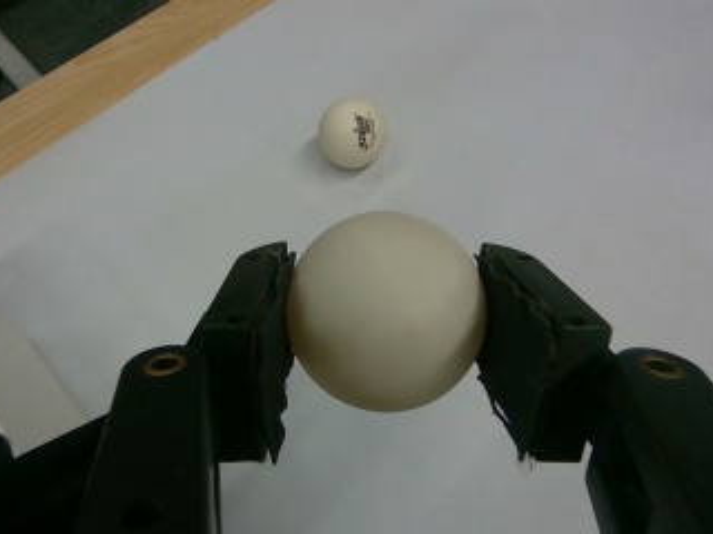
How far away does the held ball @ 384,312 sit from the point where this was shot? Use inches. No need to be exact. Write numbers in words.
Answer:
Three inches
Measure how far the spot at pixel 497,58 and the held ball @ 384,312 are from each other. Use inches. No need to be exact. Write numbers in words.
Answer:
Twelve inches
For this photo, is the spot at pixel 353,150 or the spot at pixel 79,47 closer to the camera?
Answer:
The spot at pixel 353,150
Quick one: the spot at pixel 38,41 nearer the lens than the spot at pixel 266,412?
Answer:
No
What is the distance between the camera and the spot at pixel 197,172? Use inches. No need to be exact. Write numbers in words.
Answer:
Twelve inches
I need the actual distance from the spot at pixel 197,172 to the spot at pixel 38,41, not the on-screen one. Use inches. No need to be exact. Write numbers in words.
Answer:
Fifty-eight inches
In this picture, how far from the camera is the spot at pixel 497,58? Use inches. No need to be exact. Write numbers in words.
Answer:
Thirteen inches
